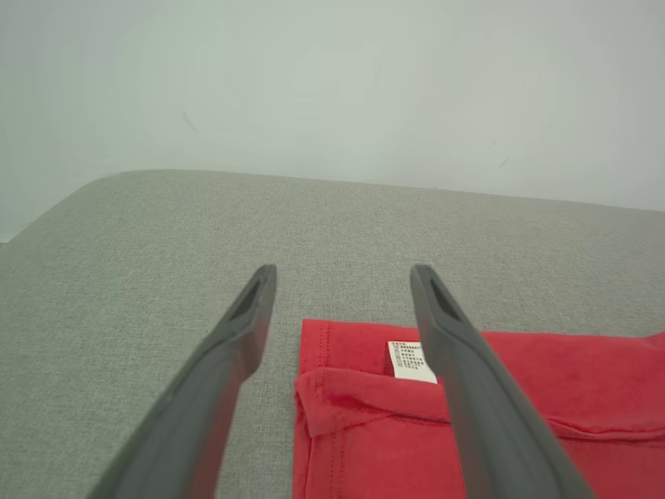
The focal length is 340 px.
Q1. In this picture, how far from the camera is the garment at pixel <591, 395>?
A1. roughly 8.1 inches

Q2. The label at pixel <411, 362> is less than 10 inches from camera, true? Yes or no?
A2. yes

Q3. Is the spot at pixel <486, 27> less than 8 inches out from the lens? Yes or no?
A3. no

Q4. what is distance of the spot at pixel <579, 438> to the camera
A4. roughly 7.2 inches

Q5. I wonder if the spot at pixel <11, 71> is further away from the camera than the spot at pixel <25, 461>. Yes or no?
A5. yes

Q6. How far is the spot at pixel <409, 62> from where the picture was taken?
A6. roughly 20.2 inches

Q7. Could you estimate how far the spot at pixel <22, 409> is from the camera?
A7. roughly 7.2 inches

